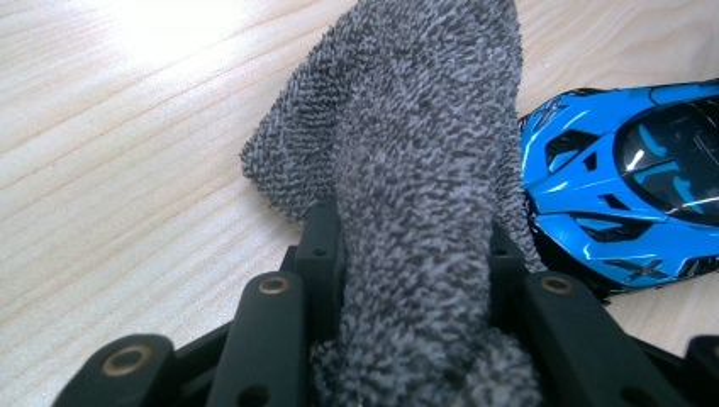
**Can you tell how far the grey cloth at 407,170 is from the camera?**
0.069 m.

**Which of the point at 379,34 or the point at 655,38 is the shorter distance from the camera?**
The point at 379,34.

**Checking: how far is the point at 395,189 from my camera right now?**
0.069 m.

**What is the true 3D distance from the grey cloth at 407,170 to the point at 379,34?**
0.036 m.

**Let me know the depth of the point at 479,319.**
0.061 m.

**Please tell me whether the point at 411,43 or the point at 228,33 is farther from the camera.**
The point at 228,33.

